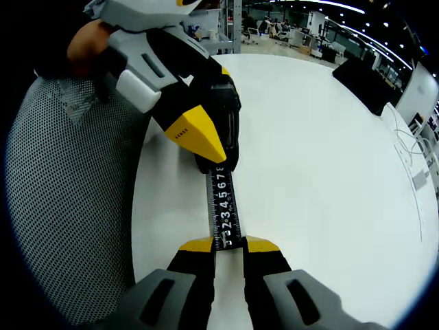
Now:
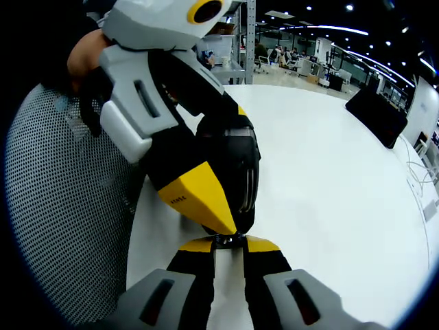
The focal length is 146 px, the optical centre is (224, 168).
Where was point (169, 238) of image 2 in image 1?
[169, 185]
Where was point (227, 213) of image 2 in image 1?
[218, 142]
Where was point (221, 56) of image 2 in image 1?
[208, 29]
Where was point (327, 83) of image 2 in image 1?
[320, 54]
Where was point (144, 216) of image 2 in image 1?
[146, 171]
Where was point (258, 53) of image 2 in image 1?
[247, 25]
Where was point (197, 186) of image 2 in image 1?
[195, 120]
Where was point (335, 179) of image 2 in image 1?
[318, 132]
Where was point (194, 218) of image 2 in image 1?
[192, 149]
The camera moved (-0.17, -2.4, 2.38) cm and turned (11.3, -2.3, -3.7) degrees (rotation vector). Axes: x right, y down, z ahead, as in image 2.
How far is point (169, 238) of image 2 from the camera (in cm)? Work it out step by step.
Same point in image 1: (169, 185)
Lens distortion: too large to triangulate
Estimated depth ≈ 12.4 cm
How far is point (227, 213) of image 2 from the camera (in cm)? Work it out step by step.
Same point in image 1: (218, 142)
Lens distortion: small
With the camera's turn undone = (218, 142) rotated by (-11.3, 2.3, 3.7) degrees = (225, 171)
Parallax in y = 171 − 213 = -42 px
Pixels from centre = 171 − 168 = 3 px
Depth = (focal length × move down − pixels from centre × move ahead) / parallax = (146 × (-2.4) − 3 × 2.38) / (-42) = (-350.4 − 7.14) / (-42) = -357.54 / (-42) = 8.5 cm
